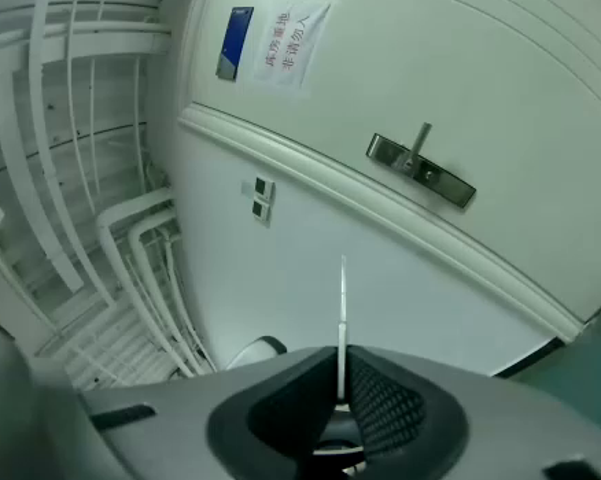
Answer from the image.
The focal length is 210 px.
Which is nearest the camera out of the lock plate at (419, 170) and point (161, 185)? The lock plate at (419, 170)
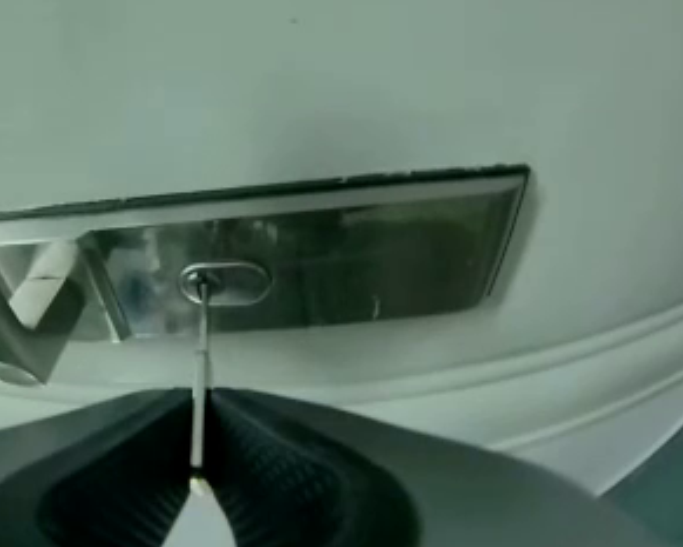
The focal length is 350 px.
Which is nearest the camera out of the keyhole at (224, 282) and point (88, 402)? The keyhole at (224, 282)
